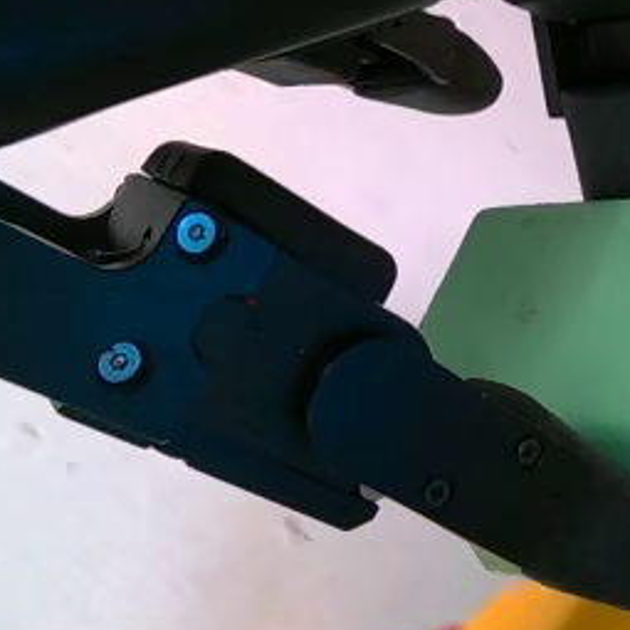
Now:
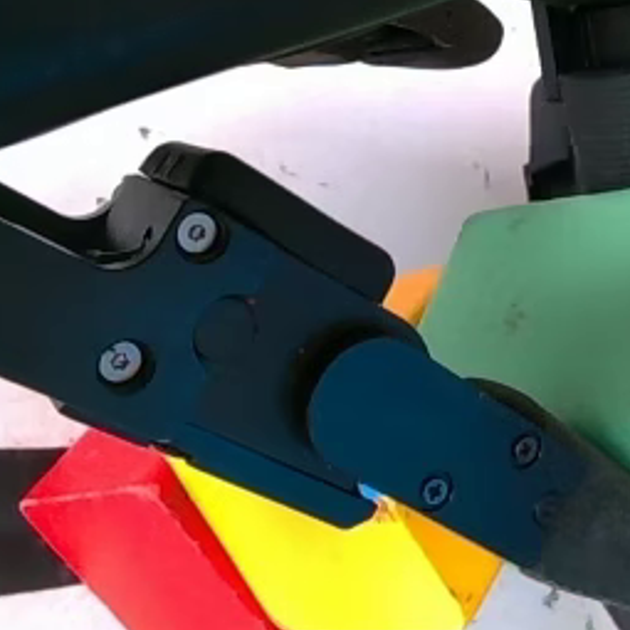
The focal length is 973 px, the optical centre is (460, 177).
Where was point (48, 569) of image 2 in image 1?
out of view
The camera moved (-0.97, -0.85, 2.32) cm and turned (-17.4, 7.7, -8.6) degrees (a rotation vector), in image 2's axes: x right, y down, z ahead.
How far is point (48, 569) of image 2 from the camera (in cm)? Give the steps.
In image 1: out of view, so can't triangulate
Depth by eye ≈ 19.4 cm
